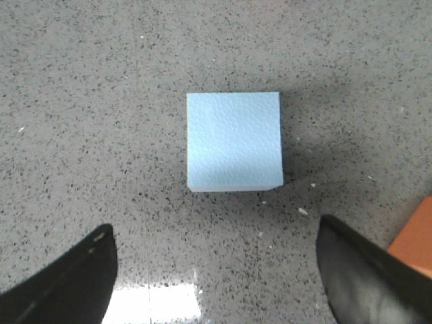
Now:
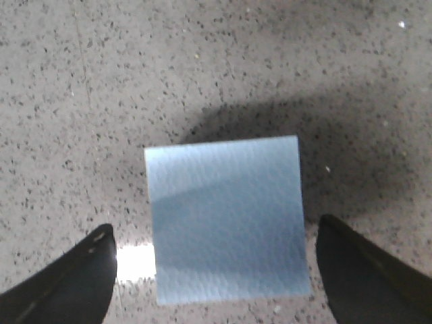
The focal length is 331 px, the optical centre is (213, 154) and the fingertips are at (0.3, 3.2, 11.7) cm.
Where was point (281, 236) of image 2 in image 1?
[267, 149]
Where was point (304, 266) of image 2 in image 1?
[280, 168]
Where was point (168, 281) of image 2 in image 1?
[195, 172]
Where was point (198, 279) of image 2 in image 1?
[214, 172]
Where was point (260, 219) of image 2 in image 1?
[254, 139]
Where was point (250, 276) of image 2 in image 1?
[246, 172]
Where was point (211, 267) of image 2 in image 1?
[222, 165]
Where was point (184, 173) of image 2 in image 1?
[210, 109]
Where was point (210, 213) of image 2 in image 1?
[224, 133]
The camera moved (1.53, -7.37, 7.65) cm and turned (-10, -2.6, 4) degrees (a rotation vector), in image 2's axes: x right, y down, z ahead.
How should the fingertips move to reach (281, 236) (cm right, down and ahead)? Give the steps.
Same point in image 1: (267, 149)
Lens distortion: small
Corrected for the turn = (267, 149) rotated by (10, 2.6, -4) degrees = (281, 86)
Disparity in y = 86 - 236 = -150 px
Pixels from centre = 86 - 154 = -68 px
Depth = (focal length * move down - pixels from centre * move ahead) / disparity = (331 * (-7.37) - (-68) * 7.65) / (-150) = (-2439.47 - (-520.2)) / (-150) = -1919.27 / (-150) = 12.8 cm
Right of the camera = (x - centre x) * depth / focal length = (281 - 213) * 12.8 / 331 = 2.6 cm
Down from the camera = (y - centre y) * depth / focal length = (236 - 154) * 12.8 / 331 = 3.2 cm
Offset = (right, down, depth) - fingertips = (2.6, 3.2, 12.8) - (0.3, 3.2, 11.7) = (2.3, 0.0, 1.1) cm
Is that point where the fingertips would close? maybe
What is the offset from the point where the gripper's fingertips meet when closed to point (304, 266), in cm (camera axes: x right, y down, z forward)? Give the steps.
Same point in image 1: (280, 168)
Lens distortion: small
Corrected for the turn = (280, 168) rotated by (10, 2.6, -4) degrees = (295, 104)
Disparity in y = 104 - 266 = -162 px
Pixels from centre = 104 - 154 = -50 px
Depth = (focal length * move down - pixels from centre * move ahead) / disparity = (331 * (-7.37) - (-50) * 7.65) / (-162) = (-2439.47 - (-382.5)) / (-162) = -2056.97 / (-162) = 12.7 cm
Right of the camera = (x - centre x) * depth / focal length = (304 - 213) * 12.7 / 331 = 3.5 cm
Down from the camera = (y - centre y) * depth / focal length = (266 - 154) * 12.7 / 331 = 4.3 cm
Offset = (right, down, depth) - fingertips = (3.5, 4.3, 12.7) - (0.3, 3.2, 11.7) = (3.2, 1.1, 1.0) cm
Is that point where the fingertips would close? maybe
